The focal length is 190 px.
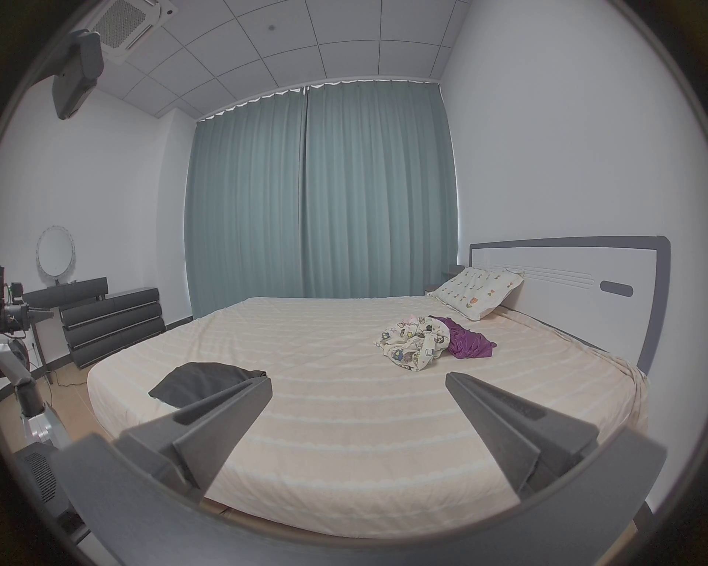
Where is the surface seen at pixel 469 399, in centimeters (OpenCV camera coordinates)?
(5.2, 5.2, 6.9)

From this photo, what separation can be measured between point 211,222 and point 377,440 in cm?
265.4

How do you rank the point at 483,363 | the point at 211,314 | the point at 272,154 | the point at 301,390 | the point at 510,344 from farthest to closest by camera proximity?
the point at 272,154
the point at 211,314
the point at 510,344
the point at 483,363
the point at 301,390

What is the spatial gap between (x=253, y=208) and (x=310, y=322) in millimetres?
1631

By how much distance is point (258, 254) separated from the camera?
6.534ft

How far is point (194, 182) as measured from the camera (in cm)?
188.5

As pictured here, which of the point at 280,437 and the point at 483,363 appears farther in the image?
the point at 483,363

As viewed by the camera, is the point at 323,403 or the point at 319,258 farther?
the point at 319,258

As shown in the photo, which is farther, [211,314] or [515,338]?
[211,314]

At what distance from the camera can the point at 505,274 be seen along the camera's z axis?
979 millimetres

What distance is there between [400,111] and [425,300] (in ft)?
6.73

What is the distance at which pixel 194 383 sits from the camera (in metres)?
0.42

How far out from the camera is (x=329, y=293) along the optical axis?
1993 mm

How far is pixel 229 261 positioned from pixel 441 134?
279.8cm

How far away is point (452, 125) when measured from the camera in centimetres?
152.2

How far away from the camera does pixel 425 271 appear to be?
192.7cm

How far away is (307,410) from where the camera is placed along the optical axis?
1.324 feet

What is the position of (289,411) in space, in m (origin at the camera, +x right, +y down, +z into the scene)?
(-0.154, 0.308, 0.395)

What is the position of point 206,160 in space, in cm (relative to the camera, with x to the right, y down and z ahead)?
(-192.4, -161.0, 183.6)

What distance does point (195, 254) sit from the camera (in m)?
2.03

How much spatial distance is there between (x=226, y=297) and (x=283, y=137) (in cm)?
200.8

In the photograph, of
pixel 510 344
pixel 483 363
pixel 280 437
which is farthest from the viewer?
pixel 510 344

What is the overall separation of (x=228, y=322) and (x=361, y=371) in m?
0.89
